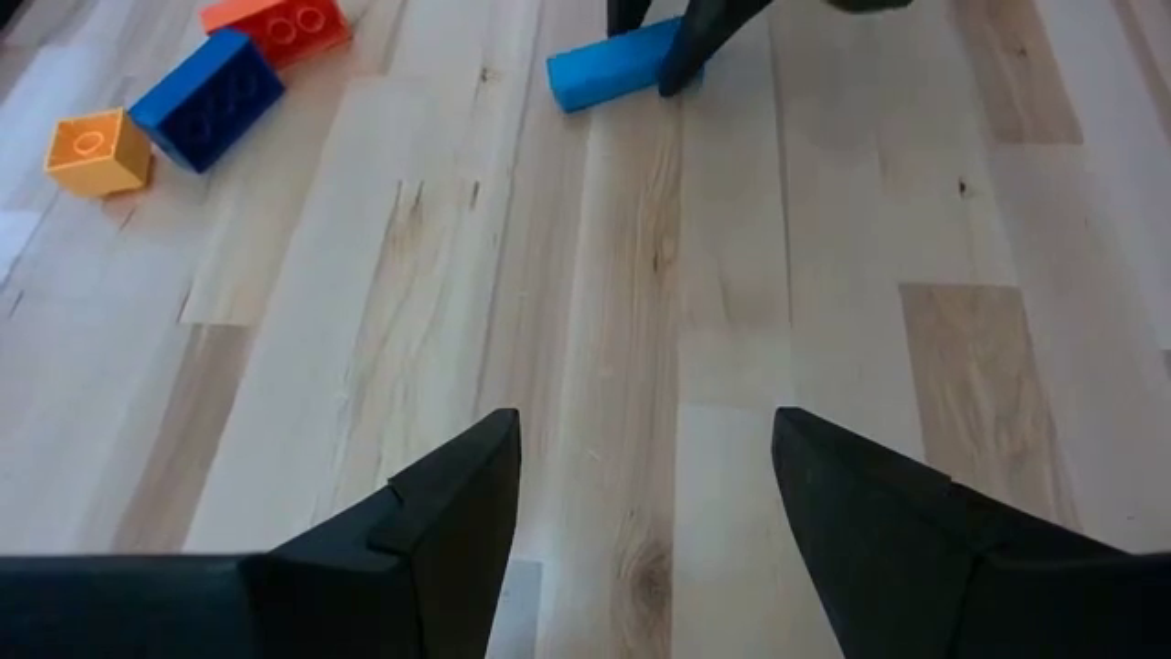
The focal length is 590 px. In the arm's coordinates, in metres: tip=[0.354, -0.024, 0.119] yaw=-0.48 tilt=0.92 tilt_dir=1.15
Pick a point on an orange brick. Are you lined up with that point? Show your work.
Orange brick: pixel (99, 156)
Going straight down, the gripper lands at: (647, 561)
Error right in the picture ≈ -0.241 m
Error up in the picture ≈ 0.171 m
Picture right, in the arm's axes = (cos(yaw), sin(yaw)) = (cos(-0.48), sin(-0.48)) = (0.887, -0.462)
Picture up, in the arm's axes = (-sin(yaw), cos(yaw)) = (0.462, 0.887)
Move = error right × picture right + error up × picture up = -0.241 × (0.887, -0.462) + 0.171 × (0.462, 0.887) = (-0.135, 0.263) m
Target = tip + move = (0.354, -0.024) + (-0.135, 0.263) = (0.219, 0.239) m
Length of the move = √((-0.135)² + 0.263²) = 0.296 m
Lined up (within 0.02 m)? 0.296 ≥ 0.02, so no
